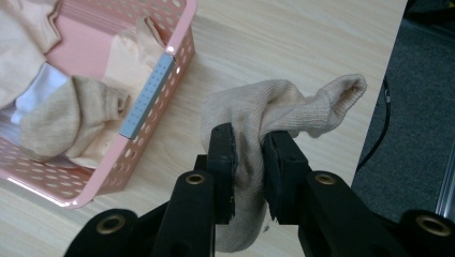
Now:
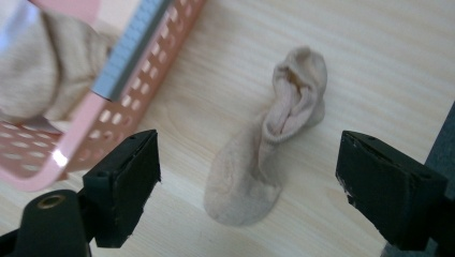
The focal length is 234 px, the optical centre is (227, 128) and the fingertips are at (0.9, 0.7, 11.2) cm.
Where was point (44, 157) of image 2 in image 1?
[72, 186]
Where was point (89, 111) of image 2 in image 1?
[117, 147]
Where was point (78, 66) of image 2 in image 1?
[95, 114]
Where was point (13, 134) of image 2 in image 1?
[43, 169]
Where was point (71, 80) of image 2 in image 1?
[89, 125]
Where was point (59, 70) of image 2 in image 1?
[81, 118]
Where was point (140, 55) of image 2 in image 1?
[150, 107]
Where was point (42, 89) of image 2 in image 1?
[67, 133]
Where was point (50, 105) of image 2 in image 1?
[72, 145]
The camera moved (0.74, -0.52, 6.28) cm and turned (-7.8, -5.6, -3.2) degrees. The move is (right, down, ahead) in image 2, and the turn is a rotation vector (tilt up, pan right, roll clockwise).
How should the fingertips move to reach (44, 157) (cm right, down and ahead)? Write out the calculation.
Same point in image 1: (72, 186)
Lens distortion: small
Without the rotation = (72, 186) rotated by (7.8, 5.6, 3.2) degrees = (104, 143)
Disparity in x = 104 - 44 = 60 px
Pixels from centre = 104 - 227 = -123 px
Depth = (focal length * move right - pixels from centre * move ahead) / disparity = (234 * 0.74 - (-123) * 6.28) / 60 = (173.16 - (-772.44)) / 60 = 945.6 / 60 = 15.8 cm
Right of the camera = (x - centre x) * depth / focal length = (44 - 227) * 15.8 / 234 = -12.4 cm
Down from the camera = (y - centre y) * depth / focal length = (157 - 128) * 15.8 / 234 = 2.0 cm
Offset = (right, down, depth) - fingertips = (-12.4, 2.0, 15.8) - (0.9, 0.7, 11.2) = (-13.3, 1.3, 4.6) cm
Would closing now pinch that exact spot? no
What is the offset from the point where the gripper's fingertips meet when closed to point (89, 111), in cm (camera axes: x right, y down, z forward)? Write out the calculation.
Same point in image 1: (117, 147)
Lens distortion: small
Without the rotation = (117, 147) rotated by (7.8, 5.6, 3.2) degrees = (144, 110)
Disparity in x = 144 - 89 = 55 px
Pixels from centre = 144 - 227 = -83 px
Depth = (focal length * move right - pixels from centre * move ahead) / disparity = (234 * 0.74 - (-83) * 6.28) / 55 = (173.16 - (-521.24)) / 55 = 694.4 / 55 = 12.6 cm
Right of the camera = (x - centre x) * depth / focal length = (89 - 227) * 12.6 / 234 = -7.4 cm
Down from the camera = (y - centre y) * depth / focal length = (111 - 128) * 12.6 / 234 = -0.9 cm
Offset = (right, down, depth) - fingertips = (-7.4, -0.9, 12.6) - (0.9, 0.7, 11.2) = (-8.3, -1.6, 1.4) cm
Would closing now pinch that exact spot? no
